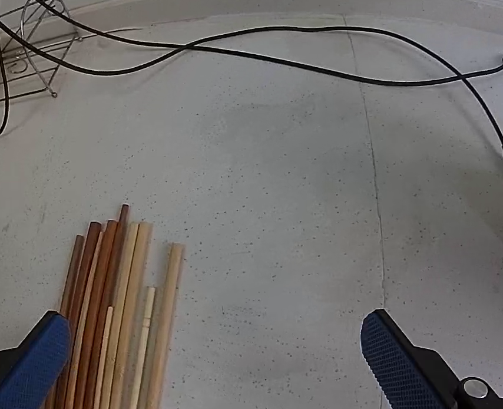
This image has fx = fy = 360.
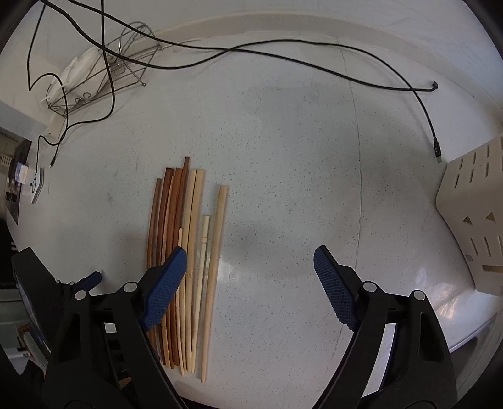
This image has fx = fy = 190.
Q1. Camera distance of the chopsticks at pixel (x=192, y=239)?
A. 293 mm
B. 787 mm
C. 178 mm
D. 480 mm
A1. C

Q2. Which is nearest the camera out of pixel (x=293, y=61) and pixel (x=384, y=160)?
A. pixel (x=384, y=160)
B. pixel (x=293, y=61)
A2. A

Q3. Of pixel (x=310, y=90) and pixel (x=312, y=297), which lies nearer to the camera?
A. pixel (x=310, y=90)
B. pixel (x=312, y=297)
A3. B

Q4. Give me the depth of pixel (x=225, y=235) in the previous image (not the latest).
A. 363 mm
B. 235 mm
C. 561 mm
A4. B

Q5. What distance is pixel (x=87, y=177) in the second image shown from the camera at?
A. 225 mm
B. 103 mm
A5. A

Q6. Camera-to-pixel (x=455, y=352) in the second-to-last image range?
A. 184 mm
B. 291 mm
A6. A

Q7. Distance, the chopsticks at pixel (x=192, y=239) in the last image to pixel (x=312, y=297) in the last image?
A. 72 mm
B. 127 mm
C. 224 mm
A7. B

